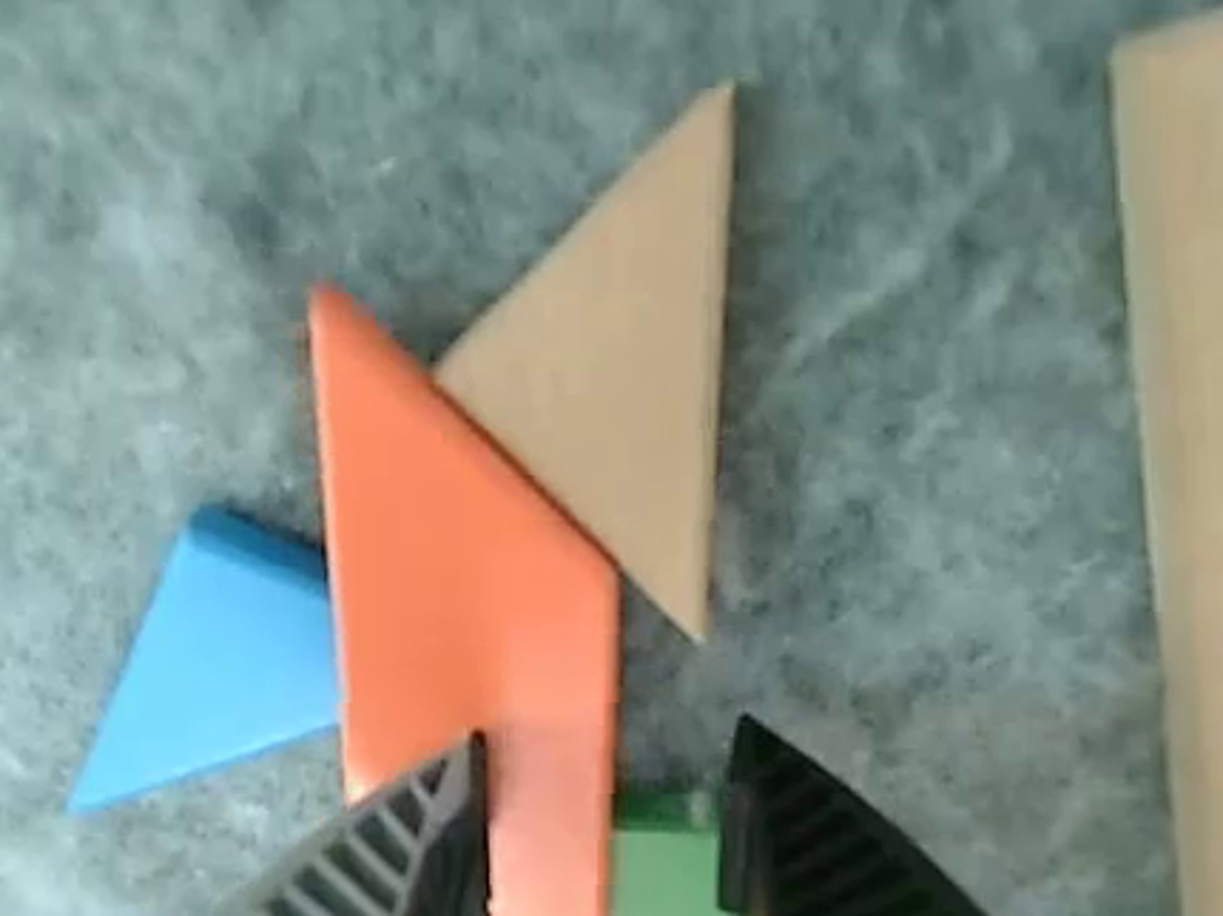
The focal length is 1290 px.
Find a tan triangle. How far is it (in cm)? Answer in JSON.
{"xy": [621, 385], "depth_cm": 10.7}
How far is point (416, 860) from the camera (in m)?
0.103
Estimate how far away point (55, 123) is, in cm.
10.4
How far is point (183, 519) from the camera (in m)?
0.119
